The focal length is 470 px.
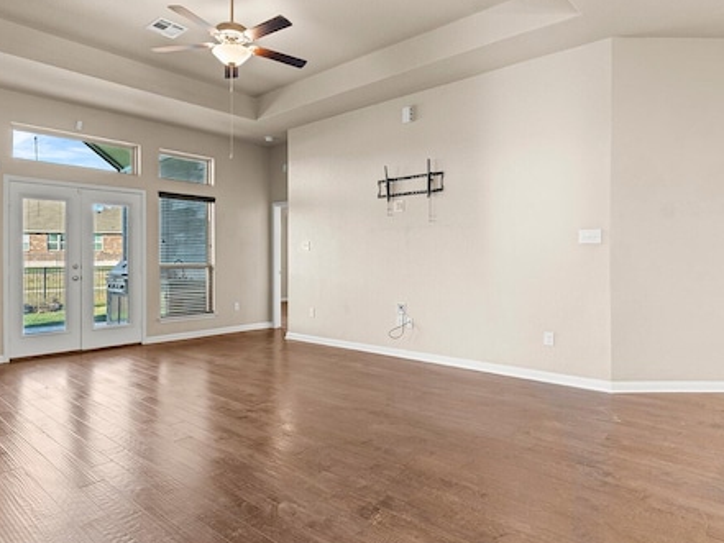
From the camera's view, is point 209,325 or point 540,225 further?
point 209,325

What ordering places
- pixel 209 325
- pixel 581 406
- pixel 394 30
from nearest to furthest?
pixel 581 406 → pixel 394 30 → pixel 209 325

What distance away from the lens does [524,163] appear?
4795 millimetres

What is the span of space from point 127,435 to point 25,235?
11.8ft

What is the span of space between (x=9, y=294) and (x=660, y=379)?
673cm

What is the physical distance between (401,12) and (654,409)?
3960 millimetres

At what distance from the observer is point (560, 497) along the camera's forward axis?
241 cm

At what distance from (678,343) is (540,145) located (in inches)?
84.9

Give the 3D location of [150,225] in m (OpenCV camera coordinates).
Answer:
(-3.00, -0.65, 6.31)

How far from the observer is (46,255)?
17.6 feet

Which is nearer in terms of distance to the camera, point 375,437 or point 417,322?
point 375,437

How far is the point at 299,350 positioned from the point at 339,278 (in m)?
1.11

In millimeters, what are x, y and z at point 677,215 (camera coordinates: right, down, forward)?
(2747, -499, 4400)

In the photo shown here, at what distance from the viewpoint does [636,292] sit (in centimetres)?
442

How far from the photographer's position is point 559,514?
7.40ft

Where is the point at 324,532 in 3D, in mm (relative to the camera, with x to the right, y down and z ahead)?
(-171, 1112, 2012)

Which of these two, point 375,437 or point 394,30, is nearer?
point 375,437

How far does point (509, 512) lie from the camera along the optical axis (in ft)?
7.38

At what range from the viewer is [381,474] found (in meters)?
2.58

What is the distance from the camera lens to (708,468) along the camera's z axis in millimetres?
2829

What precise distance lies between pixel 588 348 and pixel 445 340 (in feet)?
4.66

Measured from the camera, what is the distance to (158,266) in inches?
254

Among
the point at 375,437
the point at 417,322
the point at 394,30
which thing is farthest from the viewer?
the point at 417,322
